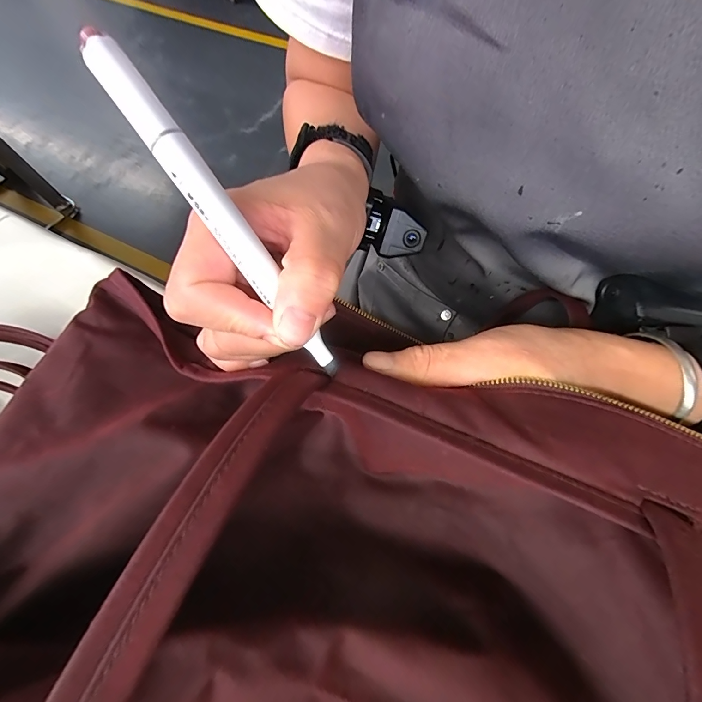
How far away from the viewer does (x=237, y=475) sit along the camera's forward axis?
107 mm

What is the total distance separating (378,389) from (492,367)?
5.2cm

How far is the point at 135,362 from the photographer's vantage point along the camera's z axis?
0.613ft

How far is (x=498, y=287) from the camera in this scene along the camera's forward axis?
0.250 metres

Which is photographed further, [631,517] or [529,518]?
[529,518]

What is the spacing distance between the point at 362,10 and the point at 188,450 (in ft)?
0.682

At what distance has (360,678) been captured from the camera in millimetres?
116

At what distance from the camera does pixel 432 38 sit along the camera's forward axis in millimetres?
151

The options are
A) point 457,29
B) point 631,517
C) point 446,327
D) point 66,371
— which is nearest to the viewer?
point 631,517

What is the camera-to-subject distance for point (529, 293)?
0.247m

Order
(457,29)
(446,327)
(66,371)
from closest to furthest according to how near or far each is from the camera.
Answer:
(457,29) < (66,371) < (446,327)

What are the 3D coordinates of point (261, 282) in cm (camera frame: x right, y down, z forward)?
(-3.3, -2.5, 13.7)

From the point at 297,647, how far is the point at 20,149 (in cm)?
229.2

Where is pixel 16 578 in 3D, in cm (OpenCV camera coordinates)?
(-12.8, 8.7, 14.0)

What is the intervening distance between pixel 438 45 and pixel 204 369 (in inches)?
6.90

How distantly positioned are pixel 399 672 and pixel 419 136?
0.218 m

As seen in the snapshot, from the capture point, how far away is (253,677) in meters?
0.108

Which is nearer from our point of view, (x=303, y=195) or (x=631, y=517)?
(x=631, y=517)

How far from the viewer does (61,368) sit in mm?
175

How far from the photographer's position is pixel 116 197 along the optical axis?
1409mm

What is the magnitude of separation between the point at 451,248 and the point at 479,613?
0.711 feet

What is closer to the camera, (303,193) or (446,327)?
(303,193)

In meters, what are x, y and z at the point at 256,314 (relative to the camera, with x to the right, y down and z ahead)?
(-0.035, -0.013, 0.134)
